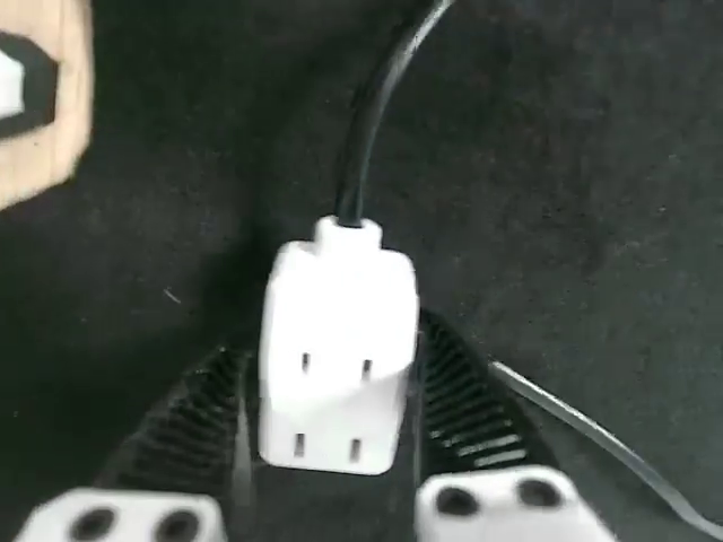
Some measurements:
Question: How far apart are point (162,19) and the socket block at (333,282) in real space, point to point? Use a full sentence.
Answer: The straight-line distance between point (162,19) and the socket block at (333,282) is 7 cm.

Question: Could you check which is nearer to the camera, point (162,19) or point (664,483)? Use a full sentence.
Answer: Point (162,19) and point (664,483) differ in depth, and the closer of them is point (162,19).

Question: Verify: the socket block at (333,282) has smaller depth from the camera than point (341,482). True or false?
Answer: True

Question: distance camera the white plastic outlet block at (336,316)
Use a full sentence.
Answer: Seen from the camera, the white plastic outlet block at (336,316) lies at a depth of 11 cm.

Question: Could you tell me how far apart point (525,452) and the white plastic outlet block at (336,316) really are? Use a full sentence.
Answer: The white plastic outlet block at (336,316) lies at a distance from point (525,452) of about 4 cm.

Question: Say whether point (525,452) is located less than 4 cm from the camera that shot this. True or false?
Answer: False

